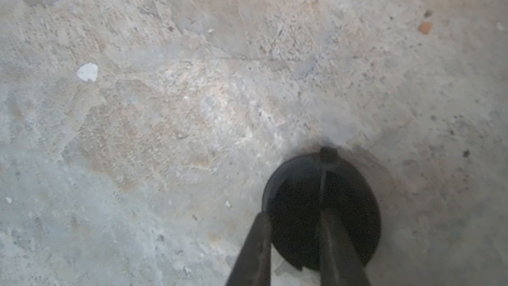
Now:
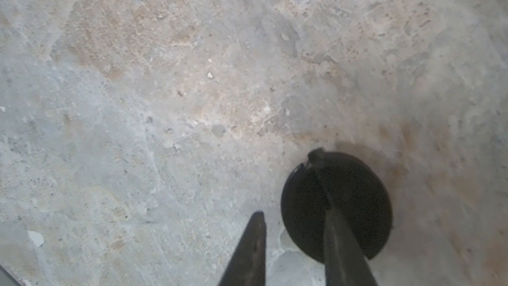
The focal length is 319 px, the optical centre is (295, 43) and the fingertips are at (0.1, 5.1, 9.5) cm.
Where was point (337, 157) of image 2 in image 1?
out of view
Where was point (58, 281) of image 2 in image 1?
out of view
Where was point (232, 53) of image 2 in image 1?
[253, 186]
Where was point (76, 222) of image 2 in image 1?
out of view
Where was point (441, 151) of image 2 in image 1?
out of view
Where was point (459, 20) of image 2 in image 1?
[500, 192]
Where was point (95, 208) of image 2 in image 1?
out of view
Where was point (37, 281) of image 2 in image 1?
out of view
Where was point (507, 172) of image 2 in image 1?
out of view
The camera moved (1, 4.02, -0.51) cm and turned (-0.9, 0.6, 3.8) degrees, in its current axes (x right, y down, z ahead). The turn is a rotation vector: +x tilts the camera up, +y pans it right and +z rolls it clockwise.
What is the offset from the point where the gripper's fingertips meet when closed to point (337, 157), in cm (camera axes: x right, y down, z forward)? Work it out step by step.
In image 1: out of view, so can't triangulate
Estimated depth ≈ 10.5 cm
Right of the camera ≈ 1.4 cm
Down from the camera ≈ 3.5 cm
From the fingertips = (right, down, depth) − fingertips = (1.4, 3.5, 10.5) − (0.1, 5.1, 9.5) = (1.3, -1.6, 1.0) cm
If I closed now, would that point be between the fingertips? no
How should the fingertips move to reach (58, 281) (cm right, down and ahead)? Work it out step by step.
In image 1: out of view, so can't triangulate
Estimated depth ≈ 13.8 cm
Right of the camera ≈ -10.3 cm
Down from the camera ≈ 9.6 cm
From the fingertips = (right, down, depth) − fingertips = (-10.3, 9.6, 13.8) − (0.1, 5.1, 9.5) = (-10.4, 4.5, 4.3) cm
If I closed now, would that point be between the fingertips? no
